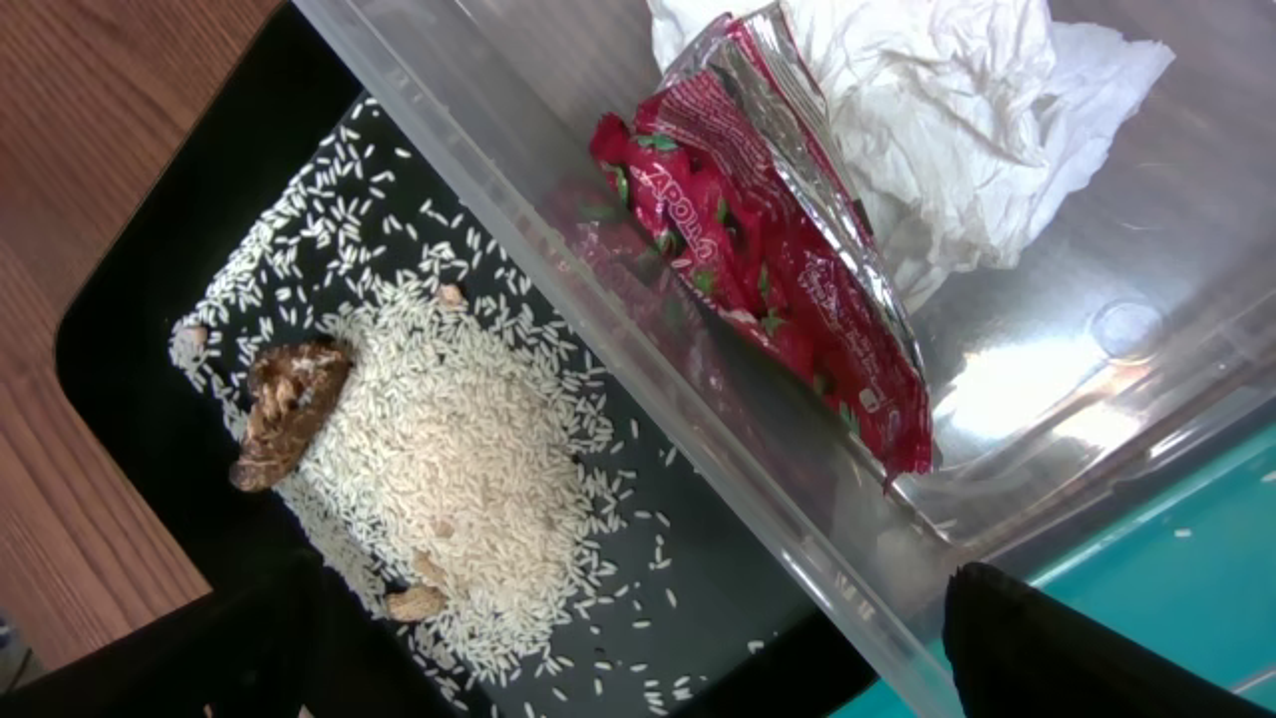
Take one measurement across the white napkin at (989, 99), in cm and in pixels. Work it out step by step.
Physical size ~ 7.7 cm
Opposite edges: (845, 157), (1136, 42)
Size in pixels = sqrt((1136 - 845)**2 + (157 - 42)**2) = 313 px
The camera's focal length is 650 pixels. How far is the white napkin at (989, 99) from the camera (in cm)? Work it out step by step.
Depth = focal length * physical size / size in pixels = 650 * 7.7 / 313 = 16.0 cm
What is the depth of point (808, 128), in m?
0.166
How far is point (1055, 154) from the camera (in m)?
0.170
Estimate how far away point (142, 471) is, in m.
0.240
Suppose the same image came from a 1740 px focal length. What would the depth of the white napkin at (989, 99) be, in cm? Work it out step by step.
Depth = focal length * physical size / size in pixels = 1740 * 7.7 / 313 = 42.8 cm
